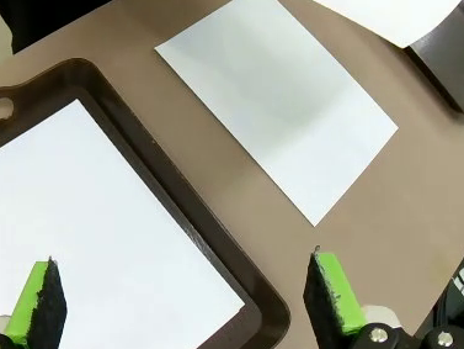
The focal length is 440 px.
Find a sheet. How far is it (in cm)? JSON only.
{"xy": [287, 100], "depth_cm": 56.7}
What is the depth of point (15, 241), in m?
0.430
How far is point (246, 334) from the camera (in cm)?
43.8
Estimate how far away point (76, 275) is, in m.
0.430
